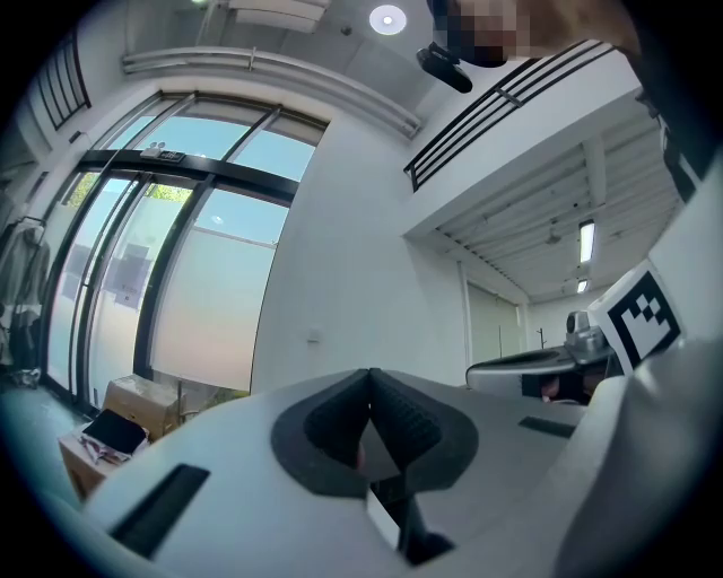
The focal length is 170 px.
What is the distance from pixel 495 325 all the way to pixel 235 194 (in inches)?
177.32

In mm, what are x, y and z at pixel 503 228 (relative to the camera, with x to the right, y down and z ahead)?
(1781, -744, 1759)

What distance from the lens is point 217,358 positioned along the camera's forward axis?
96.5 cm

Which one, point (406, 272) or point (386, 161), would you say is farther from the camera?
point (386, 161)

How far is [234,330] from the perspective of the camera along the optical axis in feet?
3.55

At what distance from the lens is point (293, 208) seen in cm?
125.7

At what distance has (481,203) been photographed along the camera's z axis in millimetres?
1505

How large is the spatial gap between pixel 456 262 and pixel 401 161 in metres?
1.82

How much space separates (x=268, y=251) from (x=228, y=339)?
815 mm

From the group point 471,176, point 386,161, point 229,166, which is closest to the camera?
point 471,176

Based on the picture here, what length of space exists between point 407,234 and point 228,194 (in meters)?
1.96

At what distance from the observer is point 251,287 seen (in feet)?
4.07

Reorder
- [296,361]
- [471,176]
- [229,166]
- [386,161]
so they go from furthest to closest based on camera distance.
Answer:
[386,161] > [229,166] > [471,176] > [296,361]

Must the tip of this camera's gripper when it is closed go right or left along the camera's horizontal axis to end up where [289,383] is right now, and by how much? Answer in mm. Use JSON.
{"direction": "left", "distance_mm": 483}

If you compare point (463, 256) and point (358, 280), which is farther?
point (463, 256)

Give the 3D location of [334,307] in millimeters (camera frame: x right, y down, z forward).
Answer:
(-217, 157, 1238)

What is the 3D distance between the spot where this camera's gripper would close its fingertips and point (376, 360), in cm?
130.1

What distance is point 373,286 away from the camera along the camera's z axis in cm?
145.4

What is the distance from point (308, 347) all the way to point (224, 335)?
67.8 centimetres

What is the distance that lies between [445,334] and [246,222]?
237.9 centimetres

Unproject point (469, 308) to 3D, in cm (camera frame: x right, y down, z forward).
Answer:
(144.6, 30.8, 211.2)

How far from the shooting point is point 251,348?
110.2 centimetres

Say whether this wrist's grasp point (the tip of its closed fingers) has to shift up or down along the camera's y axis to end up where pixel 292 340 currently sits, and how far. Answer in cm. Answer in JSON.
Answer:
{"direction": "down", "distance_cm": 30.0}

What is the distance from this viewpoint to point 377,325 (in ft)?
4.53

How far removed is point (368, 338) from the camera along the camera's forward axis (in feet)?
4.30

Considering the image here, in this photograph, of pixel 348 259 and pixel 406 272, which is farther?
pixel 406 272

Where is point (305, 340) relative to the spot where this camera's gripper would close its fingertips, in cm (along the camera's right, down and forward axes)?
(-40.2, 31.0, 96.8)
